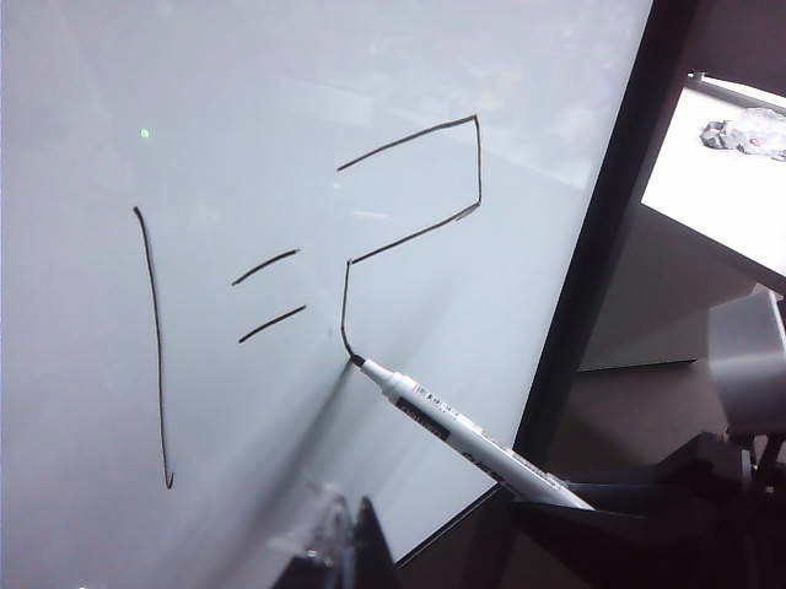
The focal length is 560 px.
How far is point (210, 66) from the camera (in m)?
0.160
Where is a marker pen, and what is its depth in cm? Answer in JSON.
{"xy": [498, 460], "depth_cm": 25.2}
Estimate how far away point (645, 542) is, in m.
0.210
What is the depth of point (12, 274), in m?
0.153
